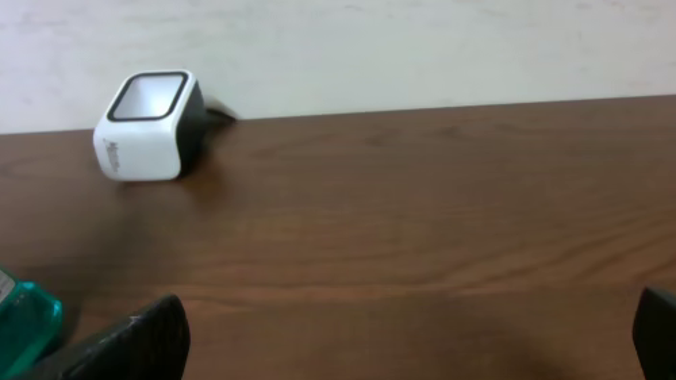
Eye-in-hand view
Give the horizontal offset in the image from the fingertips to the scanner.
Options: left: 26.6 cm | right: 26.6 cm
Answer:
left: 26.6 cm
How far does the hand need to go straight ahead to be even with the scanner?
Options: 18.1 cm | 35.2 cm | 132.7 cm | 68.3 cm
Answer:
35.2 cm
